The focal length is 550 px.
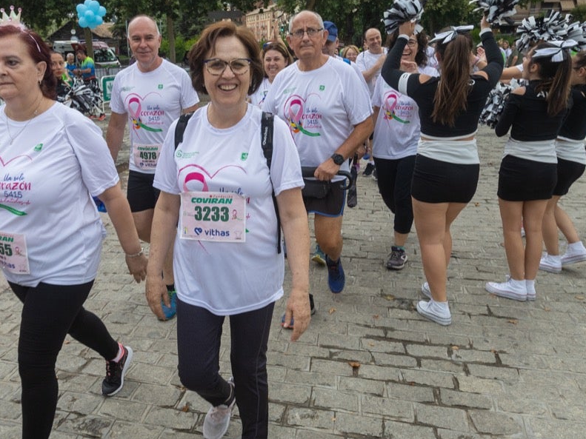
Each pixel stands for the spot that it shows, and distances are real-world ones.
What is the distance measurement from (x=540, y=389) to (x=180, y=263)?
8.18 feet

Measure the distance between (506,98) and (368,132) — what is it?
1238mm

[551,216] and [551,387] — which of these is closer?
[551,387]

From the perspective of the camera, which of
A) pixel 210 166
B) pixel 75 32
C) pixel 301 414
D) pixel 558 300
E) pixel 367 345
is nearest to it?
pixel 210 166

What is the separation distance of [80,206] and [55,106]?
1.70 ft

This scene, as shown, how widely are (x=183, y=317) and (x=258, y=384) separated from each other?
48 cm

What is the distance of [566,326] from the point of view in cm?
454

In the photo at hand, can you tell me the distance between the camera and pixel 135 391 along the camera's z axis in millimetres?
3443

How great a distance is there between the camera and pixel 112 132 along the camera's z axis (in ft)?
15.1

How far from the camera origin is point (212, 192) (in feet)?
8.01

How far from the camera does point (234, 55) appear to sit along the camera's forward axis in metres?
2.49

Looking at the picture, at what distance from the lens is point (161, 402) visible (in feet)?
11.0

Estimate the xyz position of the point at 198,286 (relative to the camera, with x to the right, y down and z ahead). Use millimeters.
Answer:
(-449, 313, 2539)

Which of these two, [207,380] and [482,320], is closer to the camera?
[207,380]

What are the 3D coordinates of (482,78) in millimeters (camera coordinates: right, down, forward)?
(1321, -1000, 4032)

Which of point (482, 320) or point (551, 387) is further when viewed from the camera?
point (482, 320)

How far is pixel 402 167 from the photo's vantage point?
5391 mm

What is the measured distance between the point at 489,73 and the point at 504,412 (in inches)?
89.6

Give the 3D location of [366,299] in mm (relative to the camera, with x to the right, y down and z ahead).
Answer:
(617, 694, 4923)

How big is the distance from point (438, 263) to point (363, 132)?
3.82 ft

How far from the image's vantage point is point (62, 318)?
8.19 ft

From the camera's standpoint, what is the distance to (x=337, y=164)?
14.0ft

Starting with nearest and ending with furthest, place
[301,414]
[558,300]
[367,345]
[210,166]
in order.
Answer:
[210,166], [301,414], [367,345], [558,300]
